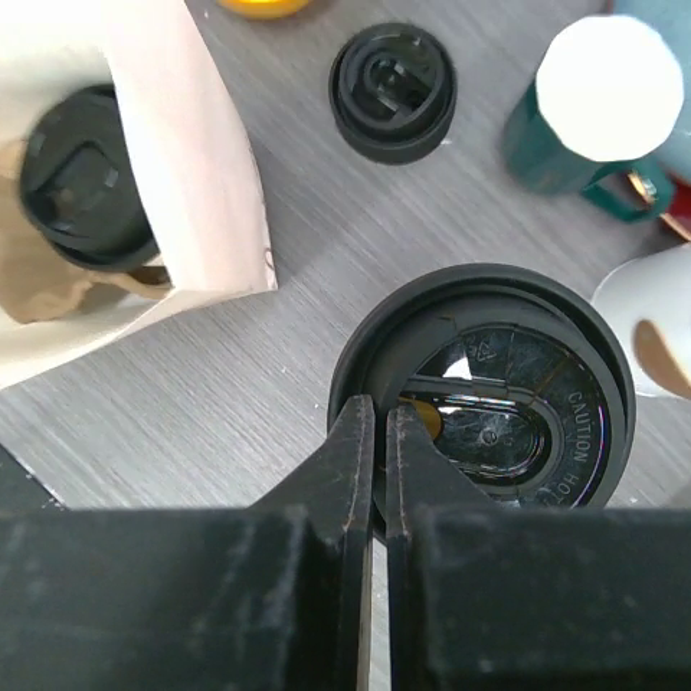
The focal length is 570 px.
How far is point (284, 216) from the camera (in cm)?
40.9
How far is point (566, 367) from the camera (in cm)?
14.8
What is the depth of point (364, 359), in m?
0.152
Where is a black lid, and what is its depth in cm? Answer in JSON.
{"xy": [393, 75], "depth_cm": 37.5}
